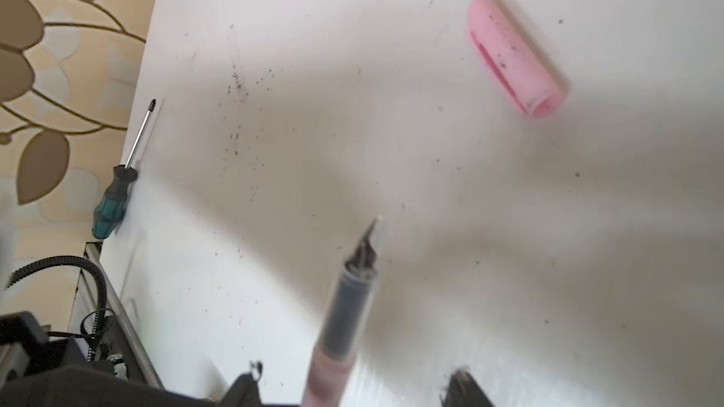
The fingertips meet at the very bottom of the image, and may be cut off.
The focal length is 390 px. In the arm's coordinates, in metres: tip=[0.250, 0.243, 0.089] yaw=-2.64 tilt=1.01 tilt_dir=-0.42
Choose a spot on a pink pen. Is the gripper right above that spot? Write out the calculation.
Pink pen: pixel (352, 296)
Spot straight below the gripper: (493, 355)
Error right in the image ~ 0.008 m, after correcting for the viewing angle (in raw pixels, the point is left of the landing spot)
Error up in the image ~ 0.022 m
Image right, in the arm's axes = (cos(yaw), sin(yaw)) = (cos(-2.64), sin(-2.64)) = (-0.877, -0.481)
Image up, in the arm's axes = (-sin(yaw), cos(yaw)) = (0.481, -0.877)
Move = error right * image right + error up * image up = 0.008 * (-0.877, -0.481) + 0.022 * (0.481, -0.877) = (0.004, -0.023) m
Goal = tip + move = (0.250, 0.243) + (0.004, -0.023) = (0.254, 0.220) m
Distance to move = sqrt(0.004**2 + (-0.023)**2) = 0.023 m
Lined up (within 0.02 m)? 0.023 >= 0.02, so no
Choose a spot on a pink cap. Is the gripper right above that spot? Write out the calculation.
Pink cap: pixel (529, 85)
Spot straight below the gripper: (493, 355)
Error right in the image ~ 0.031 m
Error up in the image ~ 0.092 m
Image right, in the arm's axes = (cos(yaw), sin(yaw)) = (cos(-2.64), sin(-2.64)) = (-0.877, -0.481)
Image up, in the arm's axes = (-sin(yaw), cos(yaw)) = (0.481, -0.877)
Move = error right * image right + error up * image up = 0.031 * (-0.877, -0.481) + 0.092 * (0.481, -0.877) = (0.017, -0.096) m
Goal = tip + move = (0.250, 0.243) + (0.017, -0.096) = (0.267, 0.147) m
Distance to move = sqrt(0.017**2 + (-0.096)**2) = 0.097 m
Lined up (within 0.02 m)? 0.097 >= 0.02, so no
